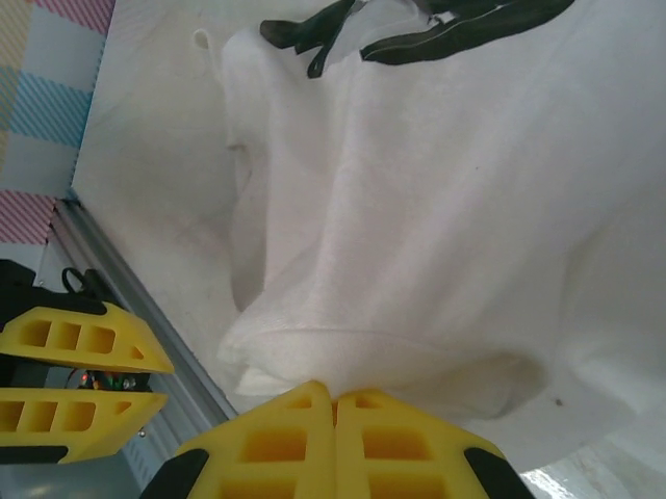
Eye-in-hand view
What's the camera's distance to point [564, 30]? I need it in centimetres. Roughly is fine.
Roughly 16 centimetres.
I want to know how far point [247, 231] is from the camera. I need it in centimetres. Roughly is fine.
Estimated at 31 centimetres.
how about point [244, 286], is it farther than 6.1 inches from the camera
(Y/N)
Y
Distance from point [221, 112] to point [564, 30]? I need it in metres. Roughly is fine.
Roughly 0.27 metres.
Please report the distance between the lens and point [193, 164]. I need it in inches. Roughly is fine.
It's about 15 inches away.
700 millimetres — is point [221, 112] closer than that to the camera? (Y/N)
Y
